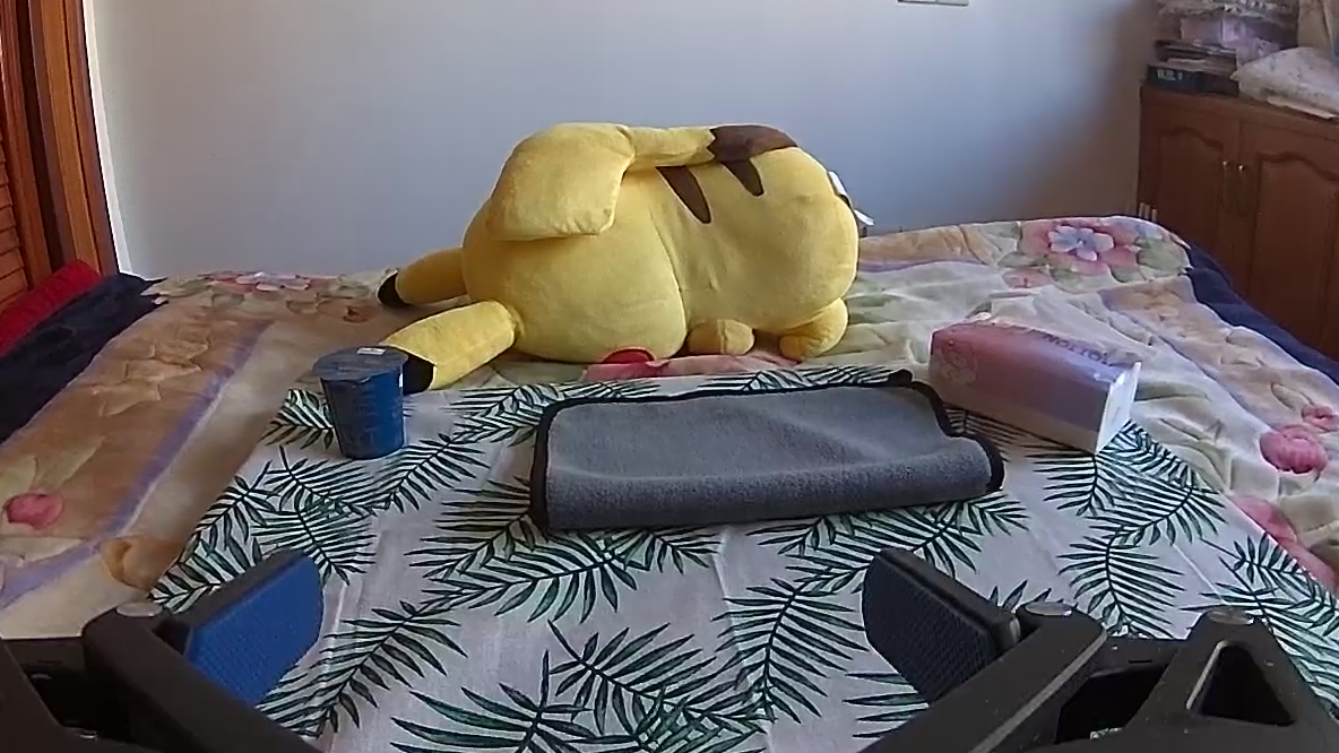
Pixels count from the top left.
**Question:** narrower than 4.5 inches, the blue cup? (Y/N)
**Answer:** Y

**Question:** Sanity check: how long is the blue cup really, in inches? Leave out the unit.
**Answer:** 3.1

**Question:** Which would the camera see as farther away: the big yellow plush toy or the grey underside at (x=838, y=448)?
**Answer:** big yellow plush toy

